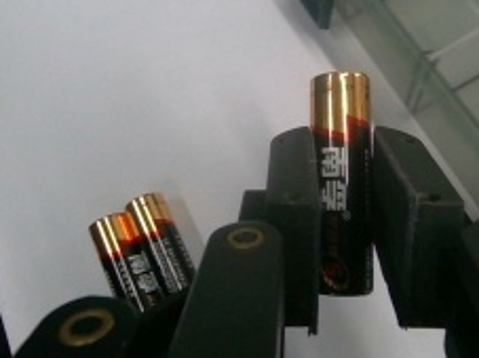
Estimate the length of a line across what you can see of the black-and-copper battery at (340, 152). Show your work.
Physical size ≈ 4.4 cm
Edges: (339, 72), (343, 293)
Apparent size = √((343 − 339)² + (293 − 72)²) = 221 px
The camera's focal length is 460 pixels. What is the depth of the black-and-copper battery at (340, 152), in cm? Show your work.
Distance = focal length × physical size ÷ apparent size = 460 × 4.4 ÷ 221 = 9.2 cm
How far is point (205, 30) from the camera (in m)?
0.195
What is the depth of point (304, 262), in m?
0.073
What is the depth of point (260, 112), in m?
0.181
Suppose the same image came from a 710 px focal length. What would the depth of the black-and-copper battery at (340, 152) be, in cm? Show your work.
Distance = focal length × physical size ÷ apparent size = 710 × 4.4 ÷ 221 = 14.1 cm
